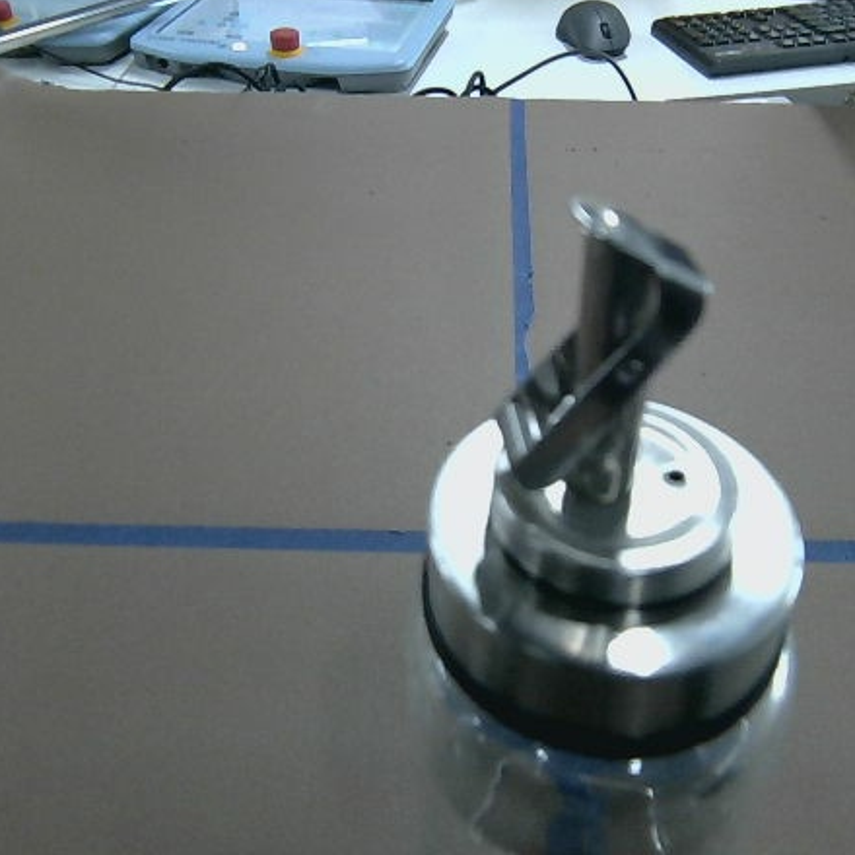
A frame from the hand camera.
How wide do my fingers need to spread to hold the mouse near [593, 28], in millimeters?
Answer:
78 millimeters.
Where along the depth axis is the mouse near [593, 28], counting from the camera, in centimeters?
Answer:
96 centimeters.
